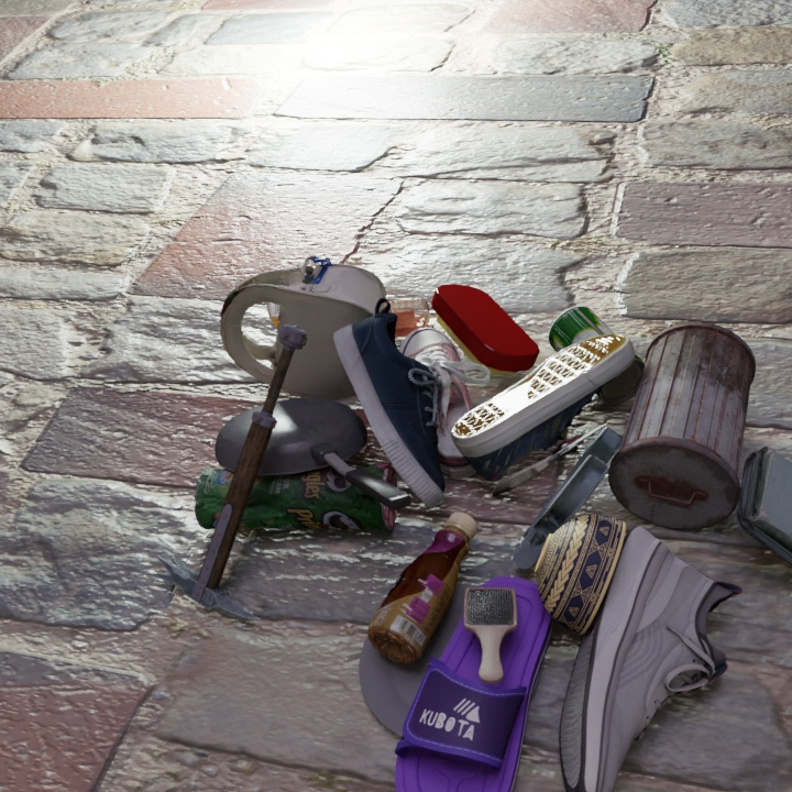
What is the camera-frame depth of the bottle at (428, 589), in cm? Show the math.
Opposite edges: (467, 514), (385, 659)
Actual span across the view ≈ 16.7 cm
Apparent span = √((467 − 385)² + (659 − 514)²) = 167 px
Focal length ≈ 1010 px
Depth = focal length × actual span ÷ apparent span = 1010 × 16.7 ÷ 167 = 101.0 cm
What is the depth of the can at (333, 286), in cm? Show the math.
Opposite edges: (266, 304), (384, 288)
Actual span across the view ≈ 16.1 cm
Apparent span = √((384 − 266)² + (304 − 288)²) = 119 px
Depth = focal length × actual span ÷ apparent span = 1010 × 16.1 ÷ 119 = 136.6 cm
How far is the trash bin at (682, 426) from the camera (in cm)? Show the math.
Opposite edges: (720, 327), (663, 527)
Actual span across the view ≈ 22.2 cm
Apparent span = √((720 − 663)² + (527 − 327)²) = 208 px
Depth = focal length × actual span ÷ apparent span = 1010 × 22.2 ÷ 208 = 107.8 cm
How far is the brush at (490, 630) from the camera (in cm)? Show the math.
Opposite edges: (492, 586), (492, 684)
Actual span across the view ≈ 8.8 cm
Apparent span = 684 − 586 = 98 px
Depth = focal length × actual span ÷ apparent span = 1010 × 8.8 ÷ 98 = 90.7 cm
